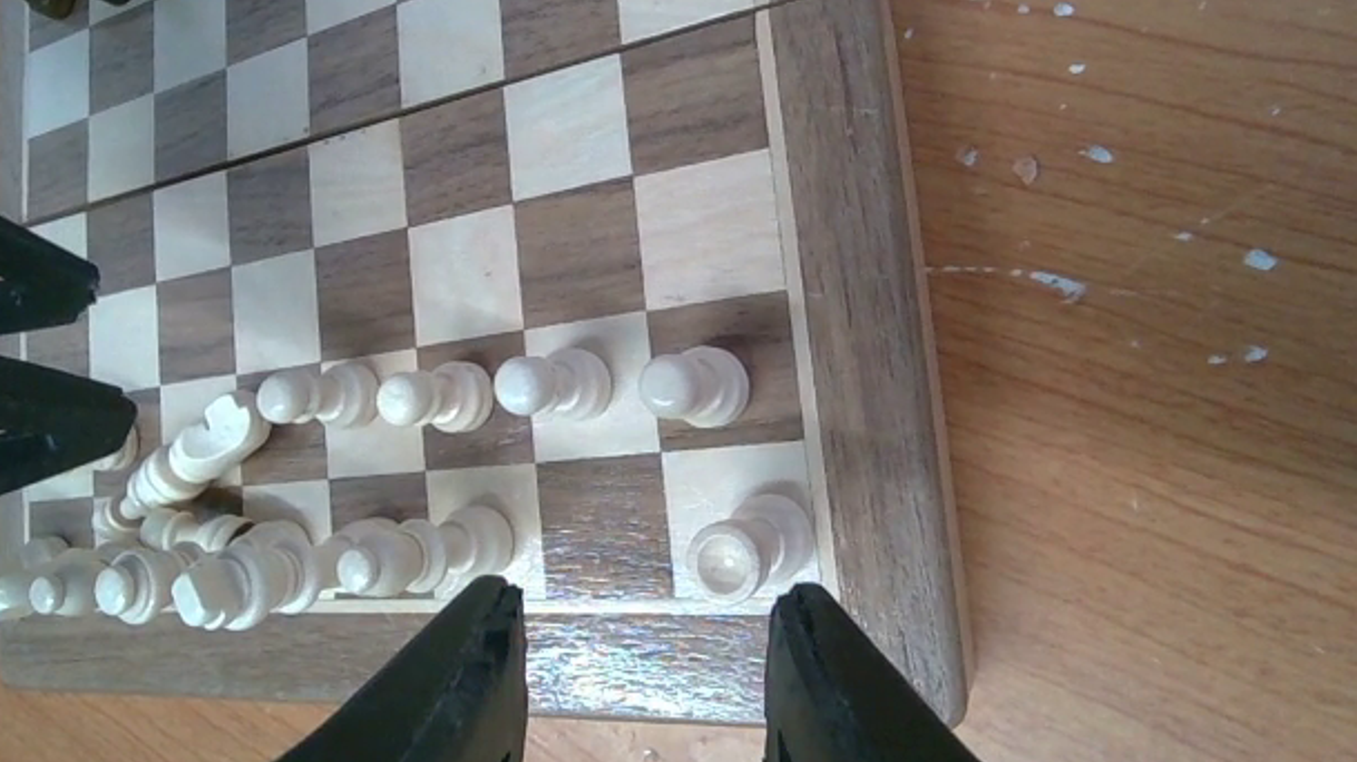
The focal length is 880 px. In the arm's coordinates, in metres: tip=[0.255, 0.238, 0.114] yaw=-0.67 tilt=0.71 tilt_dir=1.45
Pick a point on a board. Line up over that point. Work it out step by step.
Board: at (622, 188)
Going straight down, the gripper lands at: (831, 528)
Offset right in the picture ≈ -0.042 m
Offset up in the picture ≈ 0.071 m
Picture right, in the arm's axes = (cos(yaw), sin(yaw)) = (cos(-0.67), sin(-0.67)) = (0.784, -0.621)
Picture up, in the arm's axes = (-sin(yaw), cos(yaw)) = (0.621, 0.784)
Move = offset right * picture right + offset up * picture up = -0.042 * (0.784, -0.621) + 0.071 * (0.621, 0.784) = (0.011, 0.082) m
Target = tip + move = (0.255, 0.238) + (0.011, 0.082) = (0.266, 0.320) m
Length of the move = sqrt(0.011^2 + 0.082^2) = 0.083 m
Lined up before the move (within 0.02 m)? 0.083 >= 0.02, so no
